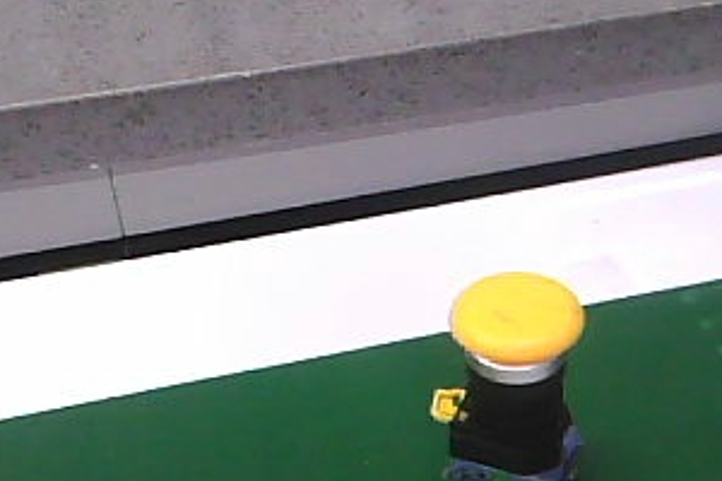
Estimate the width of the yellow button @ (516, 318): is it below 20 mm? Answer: no
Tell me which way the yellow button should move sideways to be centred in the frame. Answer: left
